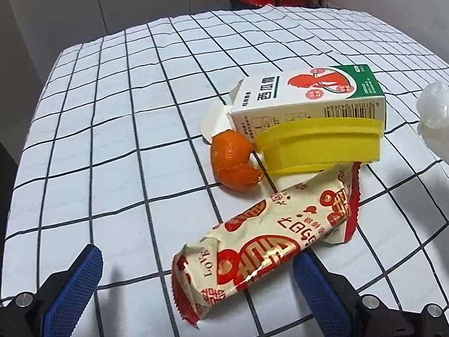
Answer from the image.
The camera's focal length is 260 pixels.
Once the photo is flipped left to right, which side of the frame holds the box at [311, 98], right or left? Left
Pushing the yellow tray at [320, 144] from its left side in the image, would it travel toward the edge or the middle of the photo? The edge
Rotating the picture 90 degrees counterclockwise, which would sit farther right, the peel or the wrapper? The wrapper
